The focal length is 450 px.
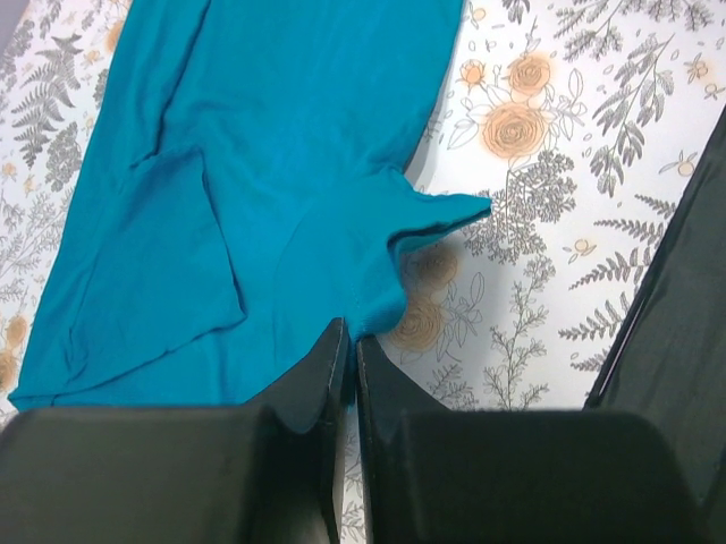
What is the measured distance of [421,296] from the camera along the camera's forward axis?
0.30 m

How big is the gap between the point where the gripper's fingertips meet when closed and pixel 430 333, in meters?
0.16

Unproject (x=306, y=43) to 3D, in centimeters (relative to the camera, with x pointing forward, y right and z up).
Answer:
(37.0, -4.0, 19.5)

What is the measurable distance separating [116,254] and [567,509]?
17.17 inches

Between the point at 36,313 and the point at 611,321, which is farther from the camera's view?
the point at 36,313

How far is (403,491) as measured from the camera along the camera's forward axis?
3.4cm

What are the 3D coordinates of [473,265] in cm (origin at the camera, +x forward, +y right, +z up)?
(29.4, 7.9, 0.7)

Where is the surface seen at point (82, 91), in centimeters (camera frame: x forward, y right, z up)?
(46.3, -28.6, 19.5)

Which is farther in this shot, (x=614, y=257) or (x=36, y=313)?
(x=36, y=313)

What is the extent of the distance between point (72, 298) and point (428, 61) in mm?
371

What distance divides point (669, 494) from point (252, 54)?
16.91 inches

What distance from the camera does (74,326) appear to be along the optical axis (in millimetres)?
394

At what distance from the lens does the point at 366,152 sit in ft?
1.09

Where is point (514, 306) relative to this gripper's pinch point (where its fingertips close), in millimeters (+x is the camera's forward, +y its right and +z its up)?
(132, 103, -1)

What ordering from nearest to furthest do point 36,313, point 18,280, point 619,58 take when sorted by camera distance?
1. point 619,58
2. point 36,313
3. point 18,280

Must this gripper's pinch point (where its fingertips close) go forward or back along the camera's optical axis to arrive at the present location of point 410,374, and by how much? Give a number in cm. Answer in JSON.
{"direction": "forward", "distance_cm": 14.6}

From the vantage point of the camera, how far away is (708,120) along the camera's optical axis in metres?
0.26

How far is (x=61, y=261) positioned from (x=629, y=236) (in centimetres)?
46.8

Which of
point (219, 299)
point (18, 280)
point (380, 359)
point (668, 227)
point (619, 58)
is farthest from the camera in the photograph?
point (18, 280)

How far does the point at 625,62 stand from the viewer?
0.28 meters

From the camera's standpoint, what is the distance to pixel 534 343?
0.895 ft

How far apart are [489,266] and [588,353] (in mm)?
78

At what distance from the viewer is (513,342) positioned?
277 mm

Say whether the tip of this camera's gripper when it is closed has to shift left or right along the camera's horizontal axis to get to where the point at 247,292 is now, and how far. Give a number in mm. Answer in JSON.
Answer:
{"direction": "left", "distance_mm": 82}

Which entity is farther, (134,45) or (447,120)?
(134,45)

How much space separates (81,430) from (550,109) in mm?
327

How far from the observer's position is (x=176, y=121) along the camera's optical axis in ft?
1.32
